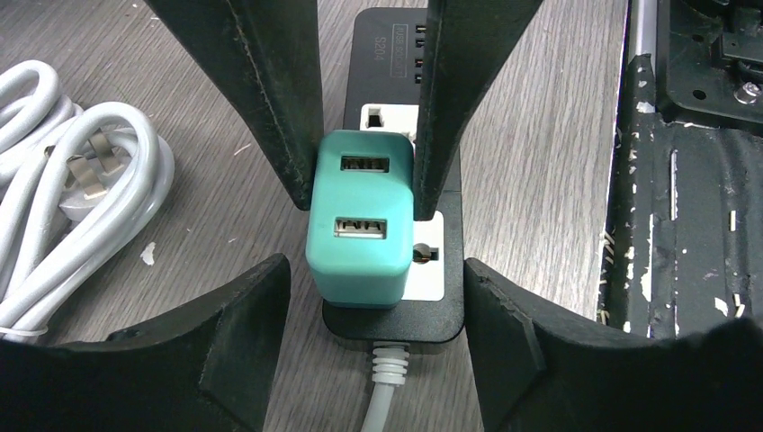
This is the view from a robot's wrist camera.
> Can you work out the 3D position of the teal plug relative to the camera? Please use x right, y down, z forward and give the numbers in centimetres.
-0.5, 0.8, 9.0
> Position of the black power strip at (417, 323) w.r.t. the fingertips, camera axes x right, y down, z forward, in centimetres.
1.4, 1.6, -2.2
